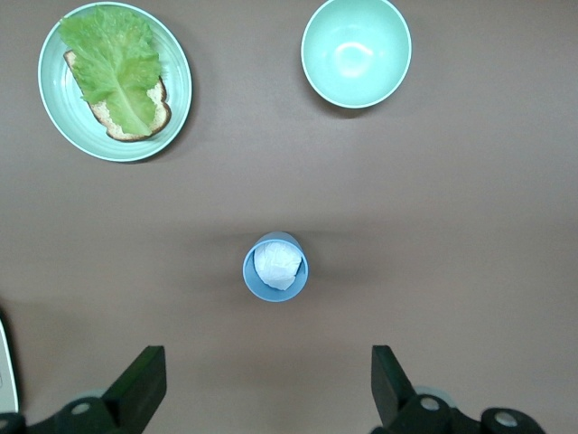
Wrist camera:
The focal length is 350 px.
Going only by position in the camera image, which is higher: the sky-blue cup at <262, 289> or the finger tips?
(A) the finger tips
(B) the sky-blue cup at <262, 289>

(B)

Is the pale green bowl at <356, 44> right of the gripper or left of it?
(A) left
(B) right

(B)

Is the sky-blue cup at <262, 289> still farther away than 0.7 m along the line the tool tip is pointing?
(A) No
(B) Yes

(A)

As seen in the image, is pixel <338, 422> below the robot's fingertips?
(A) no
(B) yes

(B)

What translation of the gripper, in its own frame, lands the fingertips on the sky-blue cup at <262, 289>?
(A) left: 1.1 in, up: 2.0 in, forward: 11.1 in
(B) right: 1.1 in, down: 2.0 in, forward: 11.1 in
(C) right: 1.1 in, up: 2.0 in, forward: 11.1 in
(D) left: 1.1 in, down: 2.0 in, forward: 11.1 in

(D)

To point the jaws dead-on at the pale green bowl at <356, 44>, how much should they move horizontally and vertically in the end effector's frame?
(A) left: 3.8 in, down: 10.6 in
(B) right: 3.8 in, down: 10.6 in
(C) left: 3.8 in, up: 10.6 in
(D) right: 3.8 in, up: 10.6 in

(D)

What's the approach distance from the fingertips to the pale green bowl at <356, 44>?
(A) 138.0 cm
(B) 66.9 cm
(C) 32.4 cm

(C)

